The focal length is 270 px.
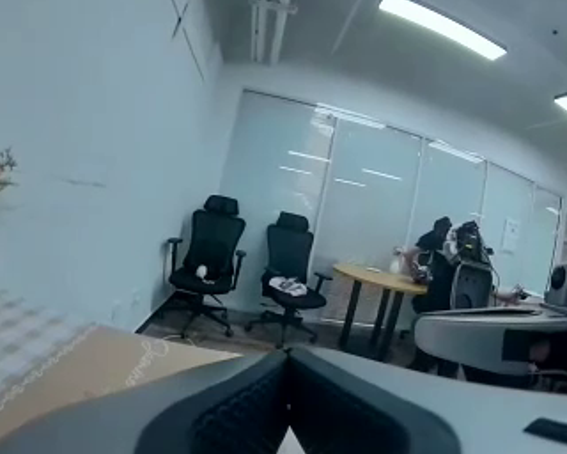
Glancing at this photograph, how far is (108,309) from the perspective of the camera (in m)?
1.256

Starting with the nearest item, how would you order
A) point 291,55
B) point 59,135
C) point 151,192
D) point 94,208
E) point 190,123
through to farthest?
point 59,135, point 94,208, point 151,192, point 190,123, point 291,55

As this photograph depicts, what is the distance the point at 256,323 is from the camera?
2407 mm

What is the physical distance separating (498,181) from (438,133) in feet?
3.713

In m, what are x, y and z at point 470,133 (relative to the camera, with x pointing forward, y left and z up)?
(2.849, -2.355, 1.166)

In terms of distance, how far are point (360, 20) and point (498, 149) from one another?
2.424 m

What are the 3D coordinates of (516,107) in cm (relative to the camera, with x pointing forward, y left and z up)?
(287.3, -331.8, 169.1)

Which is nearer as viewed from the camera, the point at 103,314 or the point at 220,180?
the point at 103,314

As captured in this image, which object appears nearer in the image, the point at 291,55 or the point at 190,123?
the point at 190,123

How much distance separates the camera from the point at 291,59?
260.2cm

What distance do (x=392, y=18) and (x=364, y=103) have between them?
0.987 m

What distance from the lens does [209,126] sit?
2.557 m

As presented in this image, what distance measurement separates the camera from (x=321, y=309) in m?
2.732

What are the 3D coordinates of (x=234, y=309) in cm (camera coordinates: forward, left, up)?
(267.2, 50.4, -85.7)

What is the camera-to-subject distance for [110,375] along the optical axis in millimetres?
387

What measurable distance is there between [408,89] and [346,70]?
0.778 meters

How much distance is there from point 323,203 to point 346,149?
2.064 ft

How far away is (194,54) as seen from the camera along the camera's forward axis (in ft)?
5.581

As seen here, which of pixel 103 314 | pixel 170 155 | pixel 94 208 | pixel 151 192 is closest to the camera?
pixel 94 208

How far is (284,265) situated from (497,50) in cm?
267.7

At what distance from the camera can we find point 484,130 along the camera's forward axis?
286.6cm

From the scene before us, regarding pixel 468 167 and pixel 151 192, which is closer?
pixel 151 192

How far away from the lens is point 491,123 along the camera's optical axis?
2.869 metres
